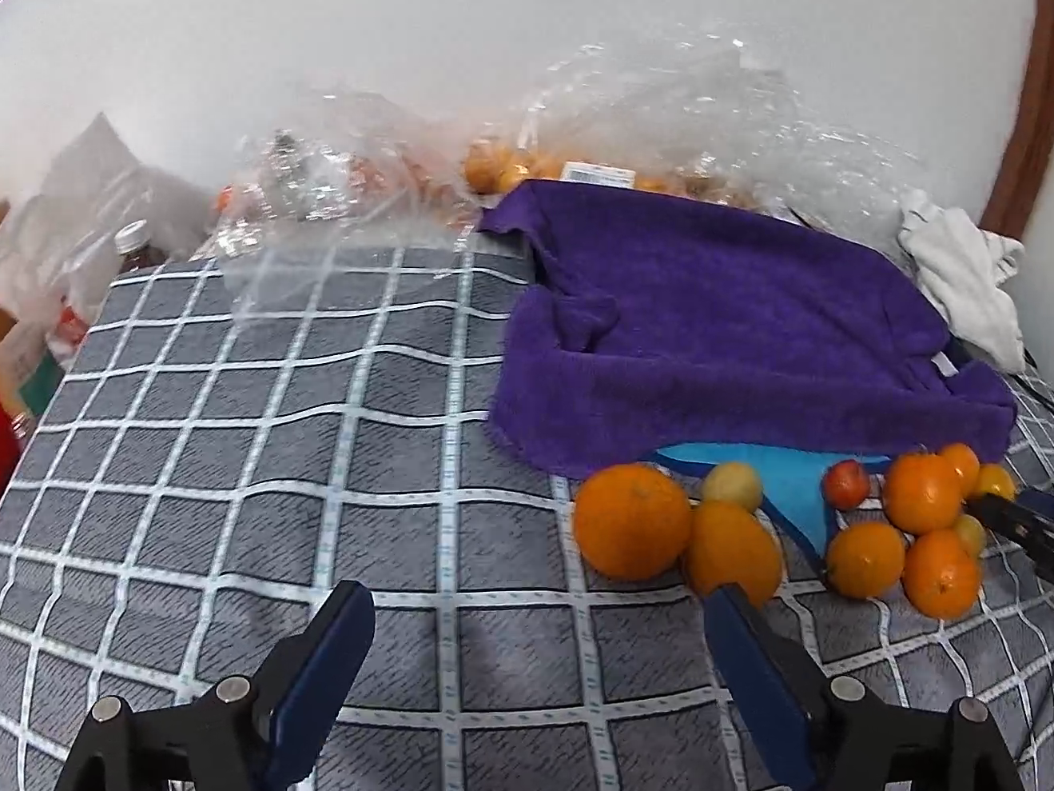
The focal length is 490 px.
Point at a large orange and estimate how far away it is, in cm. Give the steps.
Pixel: (634, 513)
Edges: (573, 522), (690, 522)
Size in the image = 690 − 573 = 117 px
Physical size ≈ 3.8 cm
Distance from the camera = focal length × physical size ÷ size in the image = 490 × 3.8 ÷ 117 = 15.9 cm
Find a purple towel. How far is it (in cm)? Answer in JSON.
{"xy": [674, 321], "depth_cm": 26.1}
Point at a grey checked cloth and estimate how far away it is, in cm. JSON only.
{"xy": [540, 759], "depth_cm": 11.9}
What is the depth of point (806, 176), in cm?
38.0
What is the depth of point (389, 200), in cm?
27.9
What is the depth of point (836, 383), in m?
0.194
